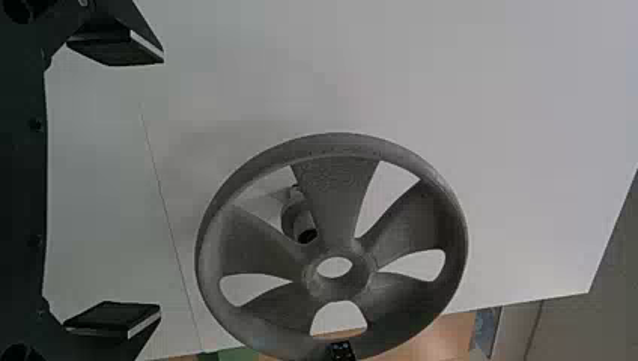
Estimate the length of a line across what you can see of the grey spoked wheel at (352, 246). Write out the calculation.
Physical size ≈ 27.6 cm
Edges: (196, 246), (467, 246)
Size in pixels = 467 - 196 = 271 px
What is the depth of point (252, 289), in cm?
54.1
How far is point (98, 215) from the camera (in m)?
0.450
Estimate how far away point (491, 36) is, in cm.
42.4
